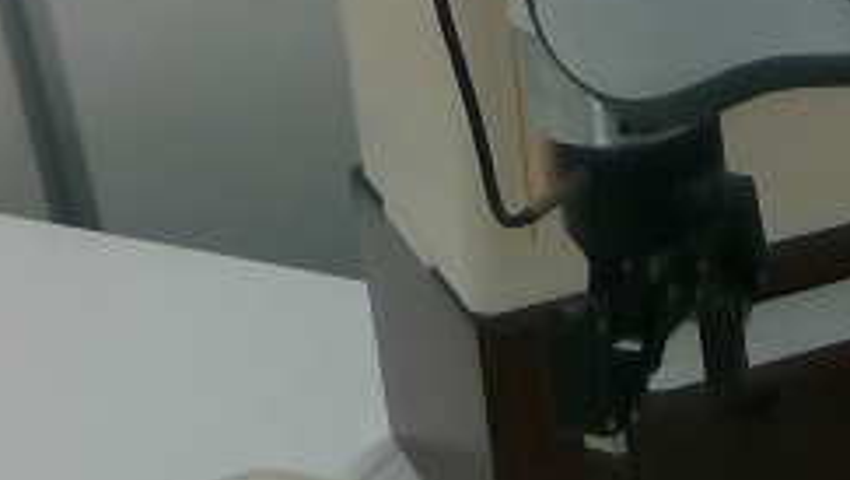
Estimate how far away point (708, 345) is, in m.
1.018
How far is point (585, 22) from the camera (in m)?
0.722
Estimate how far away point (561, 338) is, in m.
0.906
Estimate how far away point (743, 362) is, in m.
1.013
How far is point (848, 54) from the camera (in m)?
0.695
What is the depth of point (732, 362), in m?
1.016
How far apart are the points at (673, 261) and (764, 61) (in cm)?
23.4
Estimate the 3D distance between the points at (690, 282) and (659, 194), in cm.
7.5
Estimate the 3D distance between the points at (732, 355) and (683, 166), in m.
0.147
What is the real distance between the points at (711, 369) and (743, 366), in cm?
1.9
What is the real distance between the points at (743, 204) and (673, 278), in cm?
7.3
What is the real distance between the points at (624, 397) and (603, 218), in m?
0.081
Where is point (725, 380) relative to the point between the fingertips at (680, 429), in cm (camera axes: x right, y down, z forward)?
2.3, -2.4, 2.7
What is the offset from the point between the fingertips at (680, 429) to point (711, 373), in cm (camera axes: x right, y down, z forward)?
1.6, -2.8, 3.0
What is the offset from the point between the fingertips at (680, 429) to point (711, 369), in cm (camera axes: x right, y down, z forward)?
1.6, -2.9, 2.8
